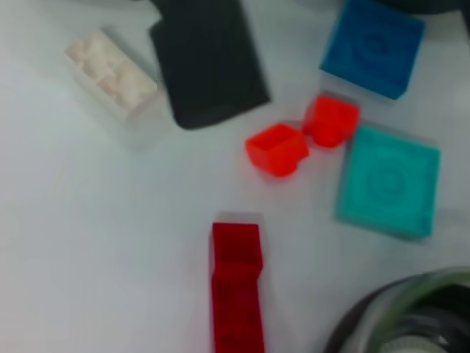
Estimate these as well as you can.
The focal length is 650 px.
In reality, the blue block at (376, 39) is 32 mm wide.
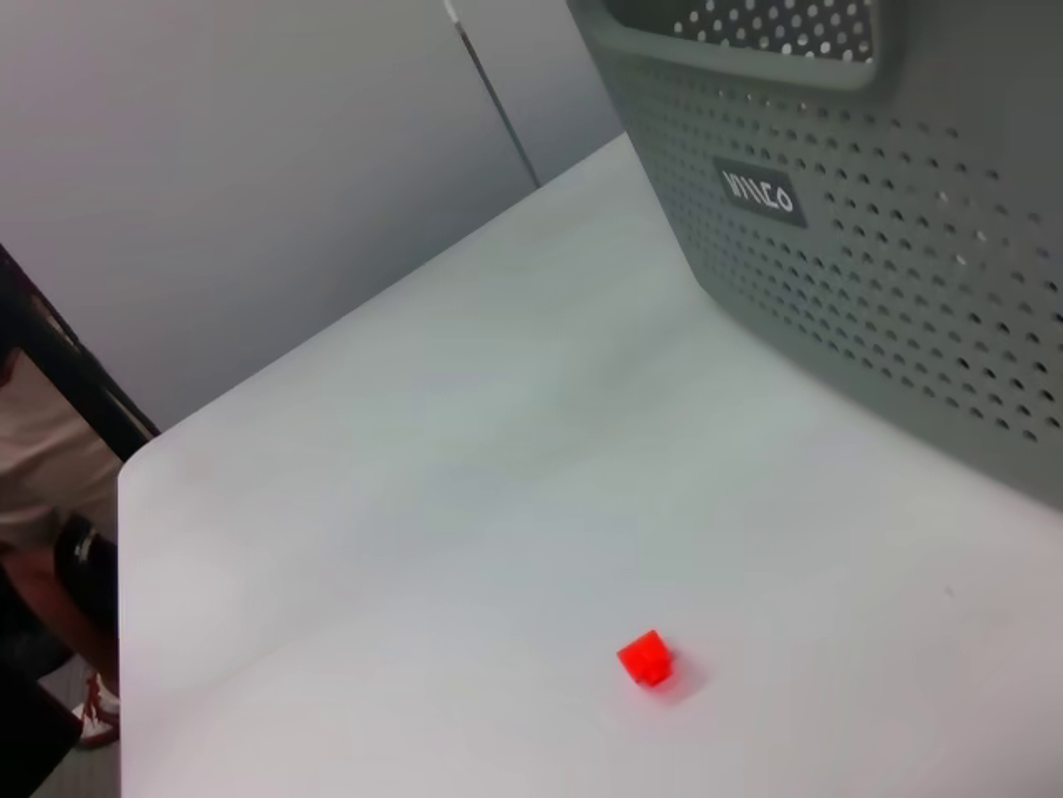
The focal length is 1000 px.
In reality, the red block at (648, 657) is 16 mm wide.
